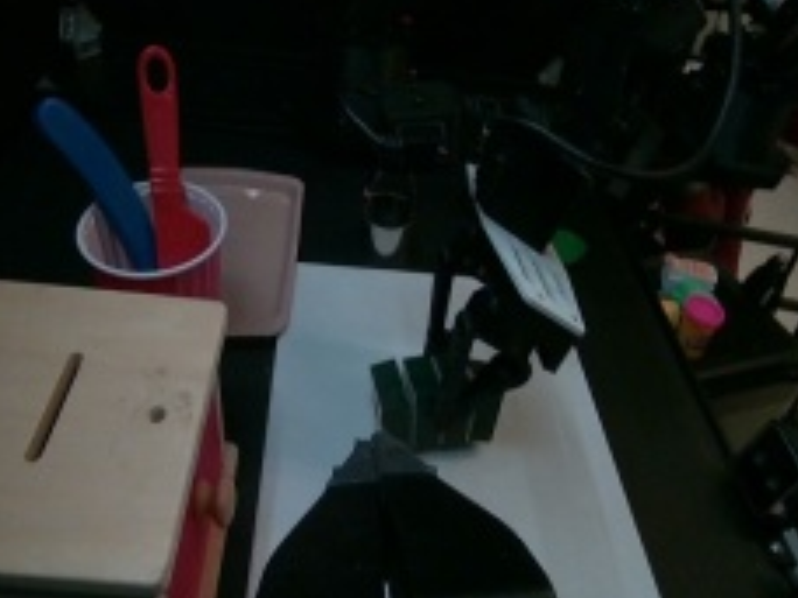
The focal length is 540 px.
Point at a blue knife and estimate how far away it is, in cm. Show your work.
Pixel: (78, 141)
Opposite edges: (92, 188), (121, 168)
Span in the image = √((121 − 92)² + (188 − 168)²) = 35 px
Actual span ≈ 2.0 cm
Distance = focal length × actual span ÷ span in the image = 540 × 2.0 ÷ 35 = 30.9 cm
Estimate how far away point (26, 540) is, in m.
0.20
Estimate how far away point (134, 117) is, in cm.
65.2
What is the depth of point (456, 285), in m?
0.48
